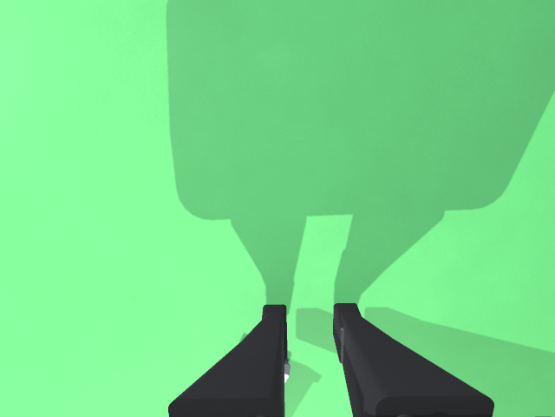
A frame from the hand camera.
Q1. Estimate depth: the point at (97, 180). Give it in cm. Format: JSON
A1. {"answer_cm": 13.1}

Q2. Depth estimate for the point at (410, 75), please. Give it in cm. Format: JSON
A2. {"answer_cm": 12.0}

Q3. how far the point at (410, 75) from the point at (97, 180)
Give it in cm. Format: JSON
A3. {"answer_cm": 13.4}

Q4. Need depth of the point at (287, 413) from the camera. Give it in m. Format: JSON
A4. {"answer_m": 0.162}

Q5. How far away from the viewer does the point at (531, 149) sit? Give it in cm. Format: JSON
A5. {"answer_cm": 12.7}

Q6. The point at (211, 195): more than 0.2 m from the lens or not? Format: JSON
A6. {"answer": false}

